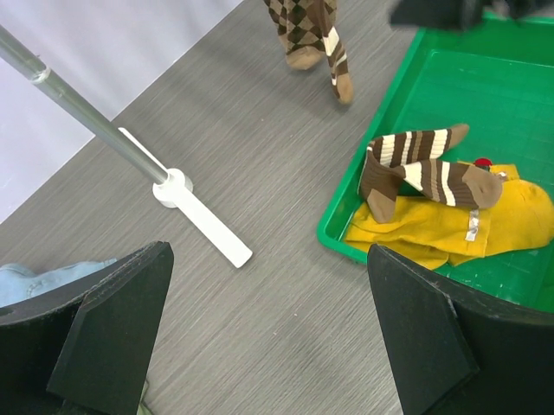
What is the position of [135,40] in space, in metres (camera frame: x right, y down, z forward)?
(-0.258, -0.306, 0.609)

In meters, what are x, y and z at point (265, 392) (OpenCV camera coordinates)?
(-0.015, 0.216, 0.397)

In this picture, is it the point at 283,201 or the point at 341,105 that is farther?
the point at 341,105

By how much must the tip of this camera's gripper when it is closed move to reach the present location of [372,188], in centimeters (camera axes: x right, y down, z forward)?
(11.4, -4.2, 24.9)

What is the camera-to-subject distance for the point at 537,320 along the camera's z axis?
63 mm

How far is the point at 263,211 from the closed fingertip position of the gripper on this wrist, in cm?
34.3

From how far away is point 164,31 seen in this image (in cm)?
63.2

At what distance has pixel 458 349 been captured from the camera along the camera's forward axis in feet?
0.25

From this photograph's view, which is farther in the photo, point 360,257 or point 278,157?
point 278,157

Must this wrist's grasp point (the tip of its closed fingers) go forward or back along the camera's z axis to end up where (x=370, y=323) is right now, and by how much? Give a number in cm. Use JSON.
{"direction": "forward", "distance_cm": 24.4}

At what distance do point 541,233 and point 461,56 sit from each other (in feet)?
0.92

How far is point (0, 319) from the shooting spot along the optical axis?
0.07m

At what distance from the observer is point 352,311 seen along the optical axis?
404 millimetres

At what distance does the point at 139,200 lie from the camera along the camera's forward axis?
0.57m

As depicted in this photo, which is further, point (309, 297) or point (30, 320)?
point (309, 297)

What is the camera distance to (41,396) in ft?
0.22

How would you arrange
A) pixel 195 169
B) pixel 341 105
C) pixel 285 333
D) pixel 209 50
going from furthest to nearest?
pixel 209 50
pixel 195 169
pixel 341 105
pixel 285 333

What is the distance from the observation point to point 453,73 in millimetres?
487

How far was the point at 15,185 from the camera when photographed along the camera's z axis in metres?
0.62

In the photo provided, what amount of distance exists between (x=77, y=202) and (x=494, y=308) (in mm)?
672

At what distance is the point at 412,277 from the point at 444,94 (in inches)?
18.15

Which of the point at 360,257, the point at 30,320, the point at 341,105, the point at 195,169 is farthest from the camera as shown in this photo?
the point at 195,169

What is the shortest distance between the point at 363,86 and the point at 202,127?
0.902 feet

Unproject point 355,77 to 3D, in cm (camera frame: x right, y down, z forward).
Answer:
(12.3, -20.9, 53.6)

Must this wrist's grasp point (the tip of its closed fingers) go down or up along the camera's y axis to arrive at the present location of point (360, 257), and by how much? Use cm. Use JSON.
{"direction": "down", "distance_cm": 3.3}

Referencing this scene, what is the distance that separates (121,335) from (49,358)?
0.03 m

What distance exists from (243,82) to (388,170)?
34.4cm
